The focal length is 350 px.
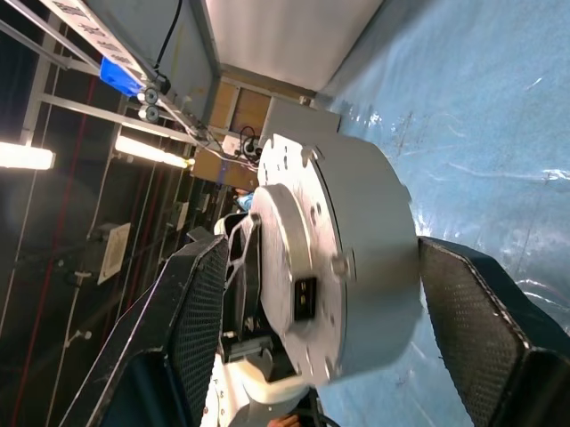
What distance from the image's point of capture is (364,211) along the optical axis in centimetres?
9.4

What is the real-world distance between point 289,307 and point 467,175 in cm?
22.9

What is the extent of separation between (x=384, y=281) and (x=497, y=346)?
31mm

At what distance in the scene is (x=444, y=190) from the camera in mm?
302

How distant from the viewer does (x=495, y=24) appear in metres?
0.30

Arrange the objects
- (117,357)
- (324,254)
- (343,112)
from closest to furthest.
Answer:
(117,357) < (324,254) < (343,112)

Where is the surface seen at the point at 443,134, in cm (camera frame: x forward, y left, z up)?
(33.0, -15.3, 7.8)

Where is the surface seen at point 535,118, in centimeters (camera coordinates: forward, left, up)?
(22.1, -16.1, 6.3)

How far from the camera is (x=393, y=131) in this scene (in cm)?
45.7

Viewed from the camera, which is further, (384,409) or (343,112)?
(343,112)

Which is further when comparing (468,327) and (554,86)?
(554,86)

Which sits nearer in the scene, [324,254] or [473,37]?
[324,254]

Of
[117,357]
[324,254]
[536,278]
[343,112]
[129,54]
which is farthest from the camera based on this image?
[343,112]

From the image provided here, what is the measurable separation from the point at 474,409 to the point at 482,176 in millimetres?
225

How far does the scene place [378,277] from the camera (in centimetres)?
9.1

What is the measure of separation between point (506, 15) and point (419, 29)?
0.643ft

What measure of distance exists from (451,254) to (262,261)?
0.238 ft

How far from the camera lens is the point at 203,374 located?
7.6cm

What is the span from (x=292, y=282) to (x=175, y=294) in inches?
1.70

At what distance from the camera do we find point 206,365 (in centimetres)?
7.9

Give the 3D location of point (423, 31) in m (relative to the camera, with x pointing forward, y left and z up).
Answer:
(0.447, -0.182, 0.240)

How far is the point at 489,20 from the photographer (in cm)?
30.7

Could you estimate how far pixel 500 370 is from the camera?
64mm
